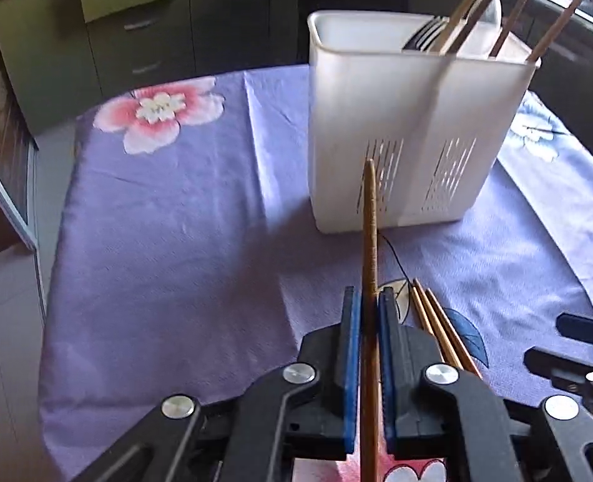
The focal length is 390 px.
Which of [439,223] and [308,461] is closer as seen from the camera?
[308,461]

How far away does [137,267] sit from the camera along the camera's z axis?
0.29m

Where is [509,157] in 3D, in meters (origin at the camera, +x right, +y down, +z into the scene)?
(0.232, -0.091, 0.369)

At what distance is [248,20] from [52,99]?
1.00 metres

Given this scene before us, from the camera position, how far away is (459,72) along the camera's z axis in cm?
18.9

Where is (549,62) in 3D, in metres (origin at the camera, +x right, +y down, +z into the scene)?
(0.543, -0.389, 0.639)

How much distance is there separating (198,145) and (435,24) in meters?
0.26

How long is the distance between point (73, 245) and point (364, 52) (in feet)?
0.93

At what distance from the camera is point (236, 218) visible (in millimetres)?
318

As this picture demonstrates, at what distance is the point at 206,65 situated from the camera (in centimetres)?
171.3

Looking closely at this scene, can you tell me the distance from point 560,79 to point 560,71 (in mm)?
19

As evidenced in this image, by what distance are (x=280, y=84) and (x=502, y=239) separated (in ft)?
1.03

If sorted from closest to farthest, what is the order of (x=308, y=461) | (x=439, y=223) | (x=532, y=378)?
1. (x=308, y=461)
2. (x=532, y=378)
3. (x=439, y=223)

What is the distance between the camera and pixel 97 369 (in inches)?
9.28

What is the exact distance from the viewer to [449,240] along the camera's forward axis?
300 mm

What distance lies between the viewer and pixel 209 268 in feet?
0.94

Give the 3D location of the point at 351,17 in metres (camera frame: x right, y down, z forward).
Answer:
(0.031, -0.144, 0.216)

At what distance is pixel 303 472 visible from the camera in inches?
7.85

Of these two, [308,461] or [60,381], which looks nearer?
[308,461]

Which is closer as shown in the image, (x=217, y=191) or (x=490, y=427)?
(x=490, y=427)

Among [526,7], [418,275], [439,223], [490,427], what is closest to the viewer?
[490,427]

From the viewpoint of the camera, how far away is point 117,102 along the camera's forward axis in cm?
43.8

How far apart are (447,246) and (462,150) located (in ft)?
0.29
